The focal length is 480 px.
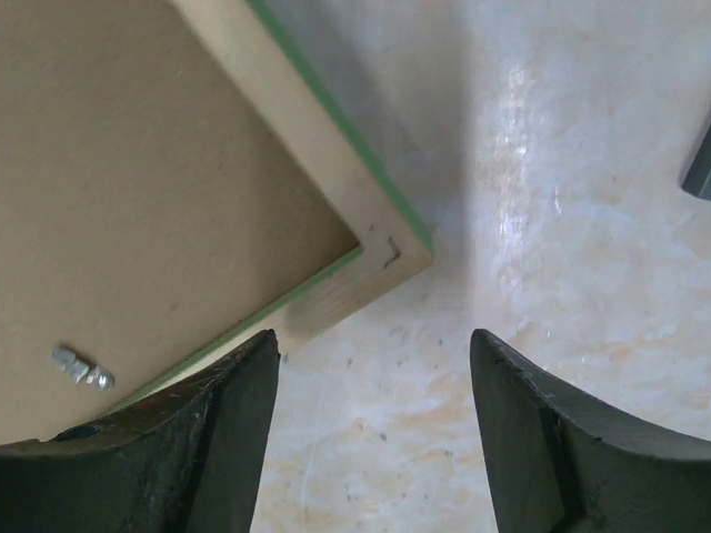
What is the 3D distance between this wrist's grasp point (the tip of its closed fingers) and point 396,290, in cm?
2.8

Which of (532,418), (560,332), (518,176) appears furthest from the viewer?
(560,332)

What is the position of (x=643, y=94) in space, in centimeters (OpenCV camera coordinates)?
(8.6, -5.1, 13.7)

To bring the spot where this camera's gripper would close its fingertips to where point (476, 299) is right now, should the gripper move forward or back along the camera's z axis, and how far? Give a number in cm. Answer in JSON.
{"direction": "forward", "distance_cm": 2.2}

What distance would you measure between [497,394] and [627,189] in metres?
0.09

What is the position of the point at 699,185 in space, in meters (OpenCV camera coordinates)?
(0.105, -0.025, 0.140)

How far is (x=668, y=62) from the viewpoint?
0.13m

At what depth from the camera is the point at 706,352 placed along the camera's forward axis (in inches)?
6.83

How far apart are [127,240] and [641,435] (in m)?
0.16

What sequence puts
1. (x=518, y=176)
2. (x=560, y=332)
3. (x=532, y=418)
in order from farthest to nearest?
(x=560, y=332) > (x=518, y=176) > (x=532, y=418)

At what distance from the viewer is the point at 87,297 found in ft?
0.60

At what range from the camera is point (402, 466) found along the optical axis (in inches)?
8.27

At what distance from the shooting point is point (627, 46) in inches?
5.18

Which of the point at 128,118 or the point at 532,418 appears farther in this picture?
the point at 128,118

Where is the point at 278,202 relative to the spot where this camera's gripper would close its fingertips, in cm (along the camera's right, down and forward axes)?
(-3.1, -4.2, 1.1)

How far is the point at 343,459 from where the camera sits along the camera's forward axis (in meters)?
0.21

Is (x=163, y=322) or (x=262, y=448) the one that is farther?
(x=163, y=322)

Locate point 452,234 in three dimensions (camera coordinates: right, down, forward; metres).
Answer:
(0.033, -0.011, 0.161)

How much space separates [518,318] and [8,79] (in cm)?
18.2

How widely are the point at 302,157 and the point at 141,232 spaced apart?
0.07m

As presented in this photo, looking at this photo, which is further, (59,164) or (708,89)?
(59,164)

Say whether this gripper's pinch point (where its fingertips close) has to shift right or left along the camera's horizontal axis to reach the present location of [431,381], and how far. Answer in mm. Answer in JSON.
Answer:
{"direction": "right", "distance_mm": 24}

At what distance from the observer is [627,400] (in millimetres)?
186

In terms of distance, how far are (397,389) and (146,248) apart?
0.11 m

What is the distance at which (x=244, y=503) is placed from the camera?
0.11 metres

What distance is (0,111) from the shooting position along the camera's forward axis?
6.09 inches

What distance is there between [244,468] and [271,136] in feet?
0.31
